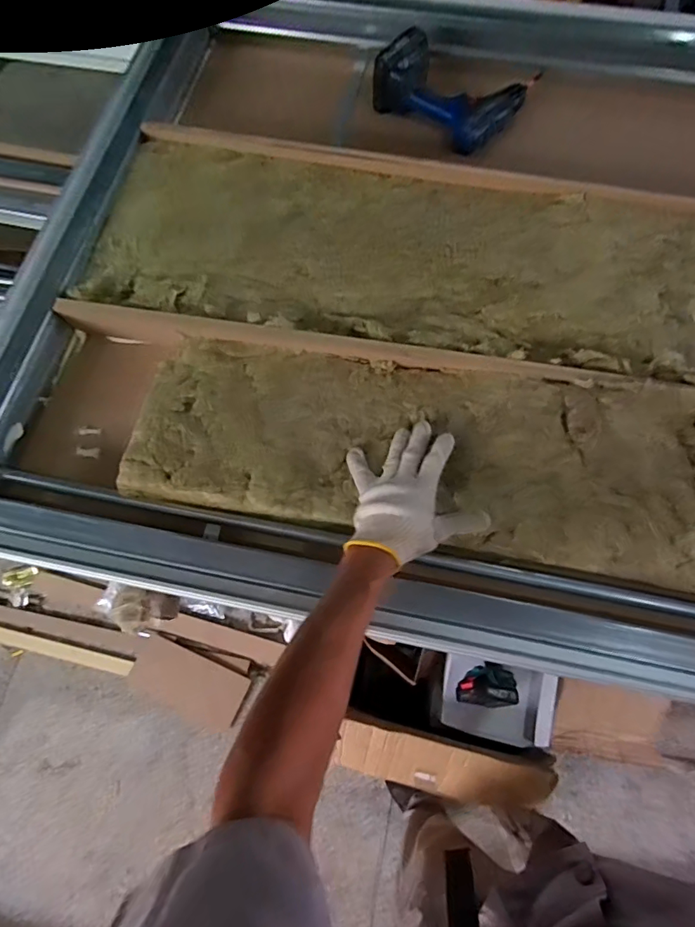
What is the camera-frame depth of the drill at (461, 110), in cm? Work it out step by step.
Opposite edges: (374, 61), (516, 115)
Actual size parallel to the image plane ≈ 26.1 cm
Size in the image = √((516 - 374)² + (115 - 61)²) = 152 px
Focal length ≈ 490 px
Distance from the camera = focal length × actual size / size in the image = 490 × 26.1 / 152 = 84.1 cm
